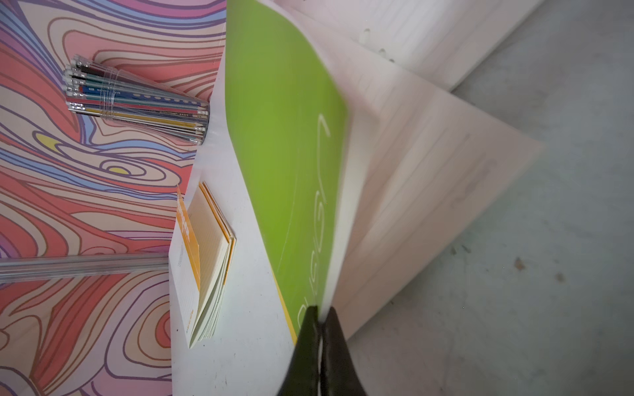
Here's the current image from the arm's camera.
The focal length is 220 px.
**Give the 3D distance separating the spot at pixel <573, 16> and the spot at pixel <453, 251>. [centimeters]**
8.0 cm.

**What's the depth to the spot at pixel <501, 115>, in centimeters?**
8.0 cm.

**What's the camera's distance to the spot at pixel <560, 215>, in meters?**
0.068 m.

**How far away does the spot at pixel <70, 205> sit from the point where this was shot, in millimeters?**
493 mm.

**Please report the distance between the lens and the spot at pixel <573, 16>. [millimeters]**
69 mm.

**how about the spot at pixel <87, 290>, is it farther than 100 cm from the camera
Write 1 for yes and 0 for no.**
0

